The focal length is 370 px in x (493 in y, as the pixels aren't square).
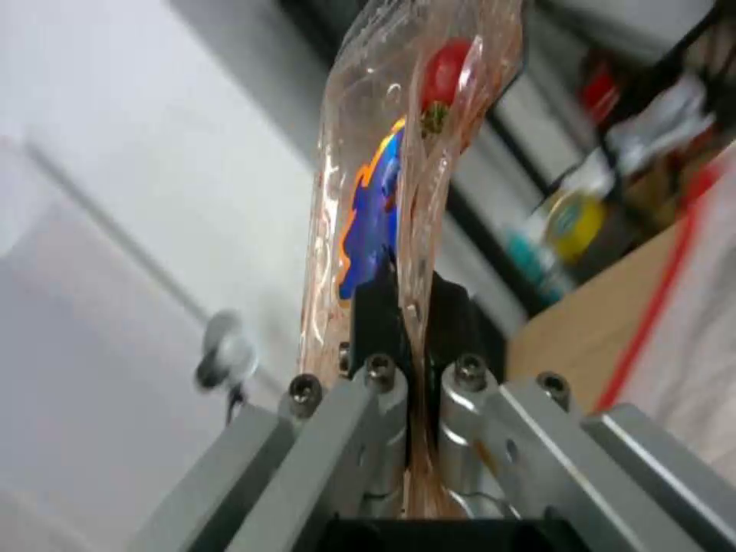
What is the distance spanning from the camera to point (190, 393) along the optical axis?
1052 mm

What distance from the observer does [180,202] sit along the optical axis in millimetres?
834

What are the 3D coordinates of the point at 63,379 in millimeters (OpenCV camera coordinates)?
(-785, 191, 945)

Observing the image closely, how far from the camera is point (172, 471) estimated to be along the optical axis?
40.10 inches

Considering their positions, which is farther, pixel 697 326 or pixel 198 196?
pixel 198 196

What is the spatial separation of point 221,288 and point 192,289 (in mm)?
103

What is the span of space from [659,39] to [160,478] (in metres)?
2.777

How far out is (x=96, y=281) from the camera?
987 mm

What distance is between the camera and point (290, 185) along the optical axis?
0.704 metres

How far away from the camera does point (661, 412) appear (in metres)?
0.399

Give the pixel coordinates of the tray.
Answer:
(399, 183)

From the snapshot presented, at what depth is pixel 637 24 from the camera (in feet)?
6.749

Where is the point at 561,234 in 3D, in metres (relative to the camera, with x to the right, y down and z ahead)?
(0.440, -0.078, 0.861)

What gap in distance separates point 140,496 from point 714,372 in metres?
1.195

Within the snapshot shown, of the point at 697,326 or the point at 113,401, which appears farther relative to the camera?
the point at 113,401

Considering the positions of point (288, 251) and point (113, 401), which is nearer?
point (288, 251)

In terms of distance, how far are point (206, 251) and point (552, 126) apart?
4.201 ft

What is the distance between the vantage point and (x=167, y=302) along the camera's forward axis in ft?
3.435
